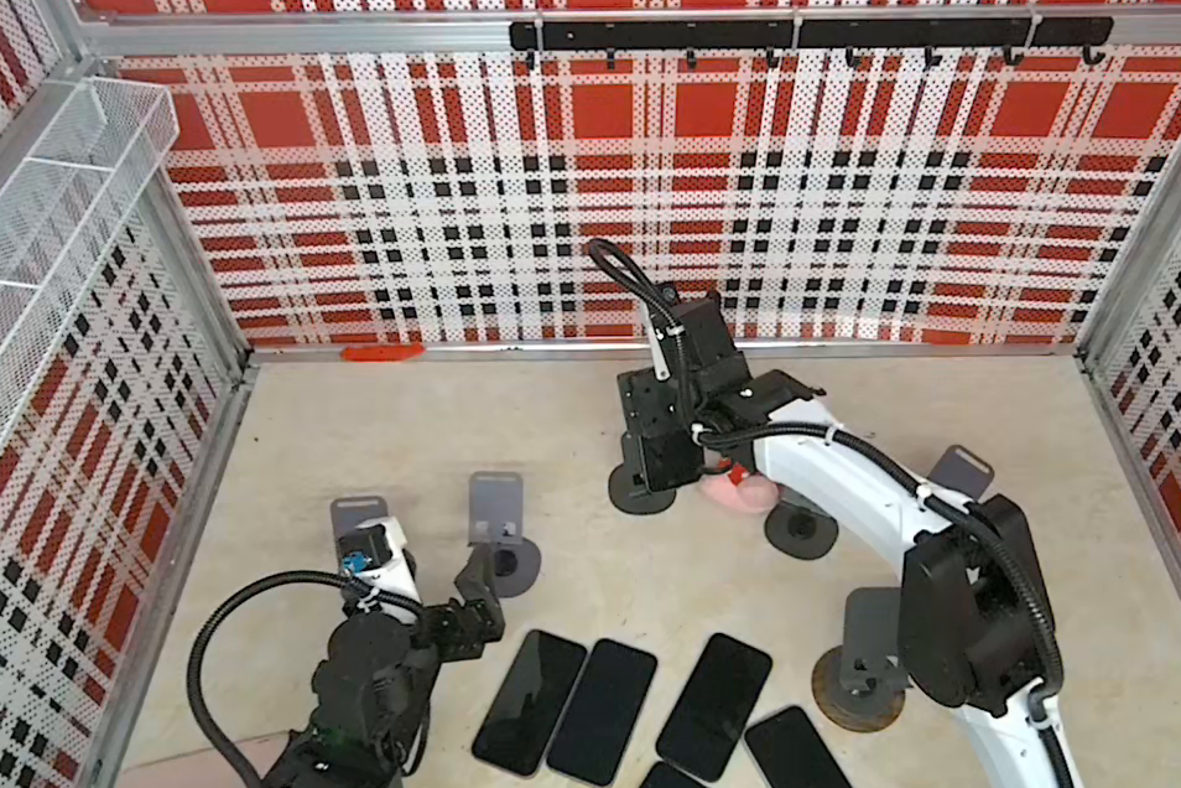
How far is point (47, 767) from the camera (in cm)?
87.7
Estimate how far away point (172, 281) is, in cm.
112.4
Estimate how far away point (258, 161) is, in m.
1.05
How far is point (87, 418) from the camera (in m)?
0.95
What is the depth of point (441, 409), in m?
1.20
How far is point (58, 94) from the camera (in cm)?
87.5
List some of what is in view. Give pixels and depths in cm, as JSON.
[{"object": "black hook rail", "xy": [608, 37], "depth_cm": 89.4}]
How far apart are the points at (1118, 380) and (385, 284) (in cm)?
100.1
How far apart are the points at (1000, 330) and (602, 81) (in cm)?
65.3
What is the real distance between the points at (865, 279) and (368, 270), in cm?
66.2
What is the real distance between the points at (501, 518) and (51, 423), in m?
0.45
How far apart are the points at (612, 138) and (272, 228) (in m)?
0.44
